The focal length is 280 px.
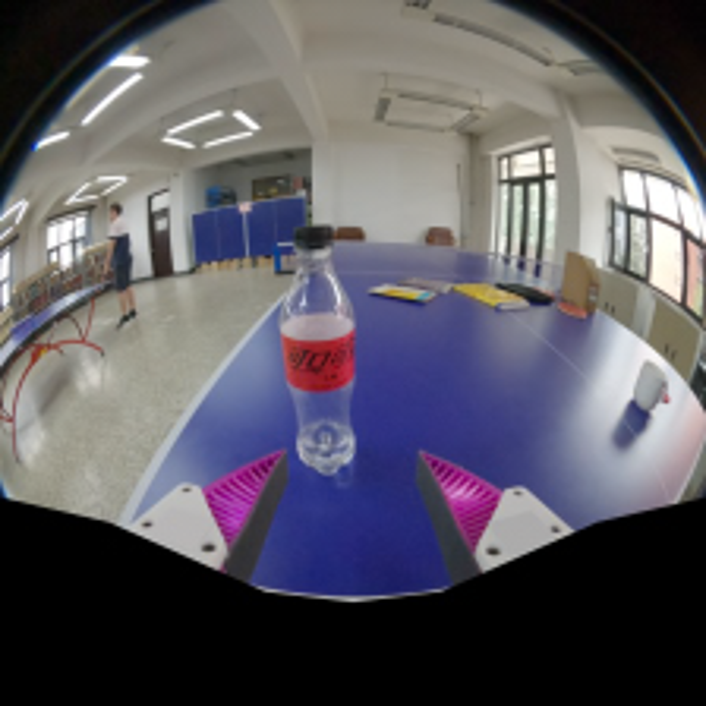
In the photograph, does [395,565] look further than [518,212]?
No

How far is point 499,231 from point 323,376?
21.797 feet

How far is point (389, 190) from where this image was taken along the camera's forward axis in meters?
5.60

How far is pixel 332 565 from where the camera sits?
18.6 cm

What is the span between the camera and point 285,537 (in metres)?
0.21

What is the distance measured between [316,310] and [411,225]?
21.799 ft

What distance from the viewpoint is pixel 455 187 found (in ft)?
18.00

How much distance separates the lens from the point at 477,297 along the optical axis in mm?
933

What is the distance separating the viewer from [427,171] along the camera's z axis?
533.0 centimetres

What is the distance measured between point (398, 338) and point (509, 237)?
5.93 m

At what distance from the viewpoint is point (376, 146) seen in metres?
5.05

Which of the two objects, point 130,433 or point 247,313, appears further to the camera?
point 247,313

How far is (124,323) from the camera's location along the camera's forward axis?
3.23 meters

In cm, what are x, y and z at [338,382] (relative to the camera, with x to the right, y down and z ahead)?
(-1.3, 2.7, 24.0)

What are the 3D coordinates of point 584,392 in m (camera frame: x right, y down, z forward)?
(0.462, 0.080, 0.396)

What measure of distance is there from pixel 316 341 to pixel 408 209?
21.786 ft

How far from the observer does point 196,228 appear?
5780 millimetres

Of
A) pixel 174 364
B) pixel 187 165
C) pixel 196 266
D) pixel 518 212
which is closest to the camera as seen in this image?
pixel 174 364

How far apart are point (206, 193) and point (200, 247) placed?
2.15m

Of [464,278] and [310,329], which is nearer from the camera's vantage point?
[310,329]

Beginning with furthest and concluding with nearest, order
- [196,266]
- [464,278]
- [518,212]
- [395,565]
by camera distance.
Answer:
[196,266] → [518,212] → [464,278] → [395,565]

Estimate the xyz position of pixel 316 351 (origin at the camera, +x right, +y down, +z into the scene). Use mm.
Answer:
(-30, -1, 223)

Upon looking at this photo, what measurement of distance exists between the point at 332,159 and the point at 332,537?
22.425 feet
